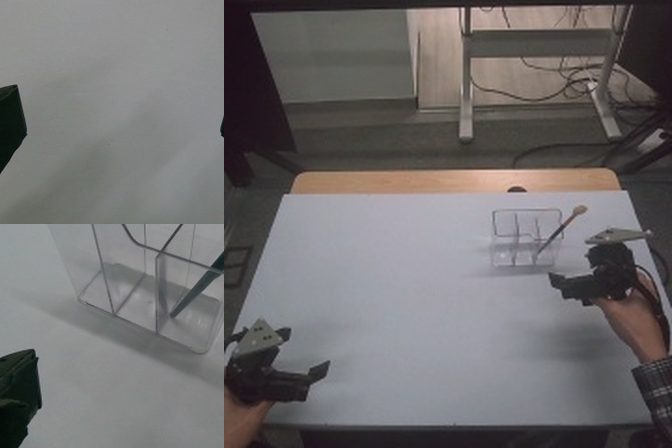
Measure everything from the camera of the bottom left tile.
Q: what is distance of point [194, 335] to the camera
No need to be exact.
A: 18 centimetres
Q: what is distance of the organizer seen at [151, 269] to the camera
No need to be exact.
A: 15 centimetres
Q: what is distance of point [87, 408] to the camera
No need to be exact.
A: 19 centimetres
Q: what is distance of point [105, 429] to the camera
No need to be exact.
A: 18 centimetres
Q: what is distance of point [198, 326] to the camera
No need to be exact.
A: 17 centimetres
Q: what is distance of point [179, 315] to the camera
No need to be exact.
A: 17 centimetres
